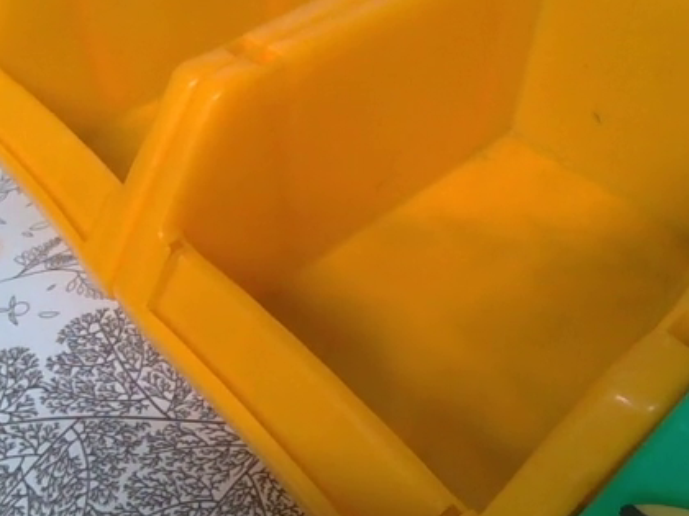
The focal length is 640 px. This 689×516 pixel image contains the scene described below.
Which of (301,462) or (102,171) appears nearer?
(301,462)

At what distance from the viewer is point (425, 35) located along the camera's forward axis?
192 mm

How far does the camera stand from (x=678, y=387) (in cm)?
12.1

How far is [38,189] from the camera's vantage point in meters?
0.201

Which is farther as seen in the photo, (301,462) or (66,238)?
(66,238)

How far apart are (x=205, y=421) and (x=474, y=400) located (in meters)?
0.078

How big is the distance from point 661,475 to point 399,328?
0.337 ft

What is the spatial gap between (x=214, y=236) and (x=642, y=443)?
0.113 m

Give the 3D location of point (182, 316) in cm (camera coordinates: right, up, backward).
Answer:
(-4.0, -1.5, -15.8)

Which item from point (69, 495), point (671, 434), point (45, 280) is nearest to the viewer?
point (671, 434)

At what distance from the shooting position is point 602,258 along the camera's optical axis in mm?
223

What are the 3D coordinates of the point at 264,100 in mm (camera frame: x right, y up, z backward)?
(-20, 39, -160)

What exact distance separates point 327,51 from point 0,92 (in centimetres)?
12.4

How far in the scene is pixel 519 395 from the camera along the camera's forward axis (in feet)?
0.613

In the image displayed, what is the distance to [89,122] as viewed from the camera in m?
0.262

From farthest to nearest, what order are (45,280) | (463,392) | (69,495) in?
(45,280)
(463,392)
(69,495)

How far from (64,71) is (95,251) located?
0.104 meters

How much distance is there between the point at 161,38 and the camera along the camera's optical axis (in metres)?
0.266

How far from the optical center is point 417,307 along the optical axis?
0.682 feet

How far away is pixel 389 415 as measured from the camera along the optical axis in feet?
0.597

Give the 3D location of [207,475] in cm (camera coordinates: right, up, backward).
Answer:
(-3.7, -5.9, -16.9)

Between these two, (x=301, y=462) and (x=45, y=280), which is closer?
(x=301, y=462)

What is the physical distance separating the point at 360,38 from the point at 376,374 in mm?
94
